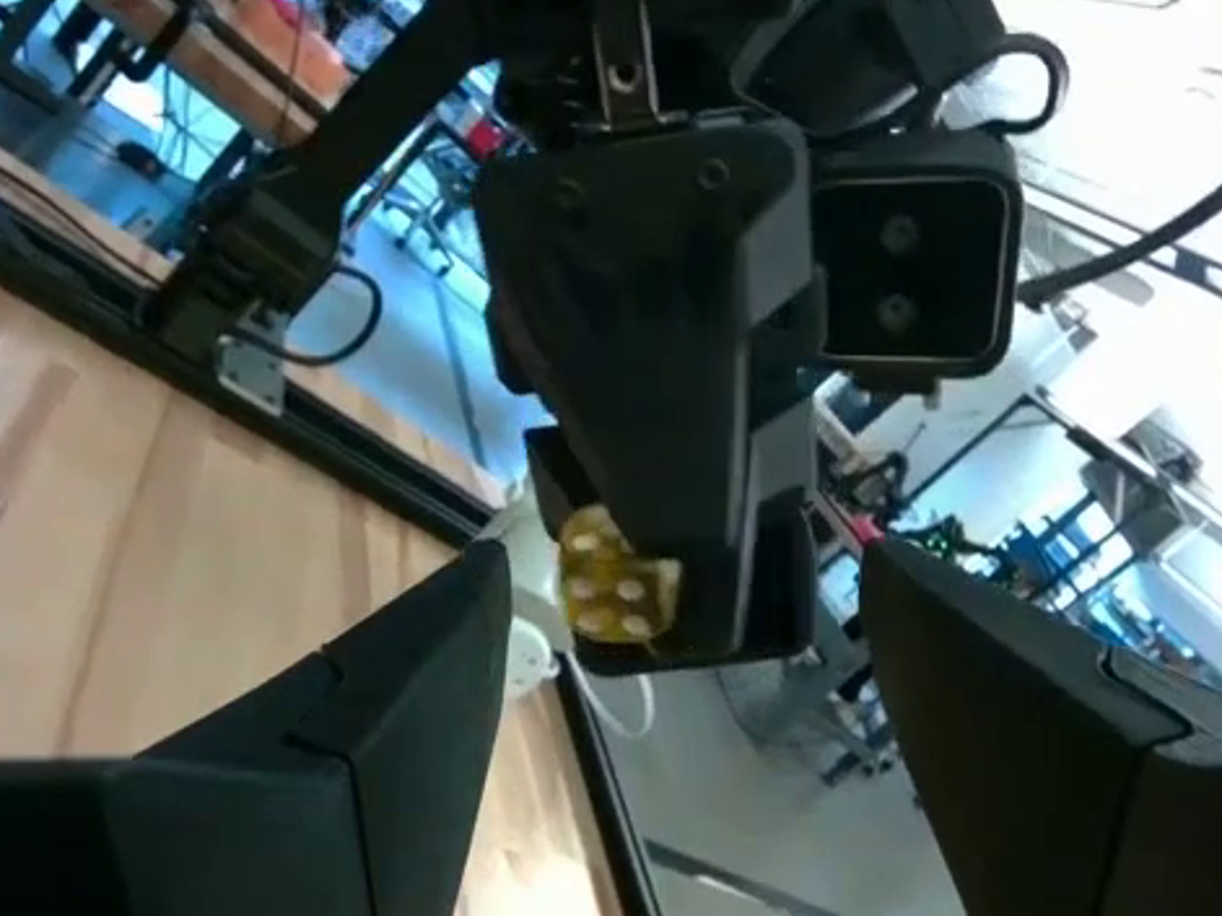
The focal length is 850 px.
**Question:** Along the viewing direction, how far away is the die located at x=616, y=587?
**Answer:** 105 mm

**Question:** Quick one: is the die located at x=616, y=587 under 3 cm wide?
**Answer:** yes

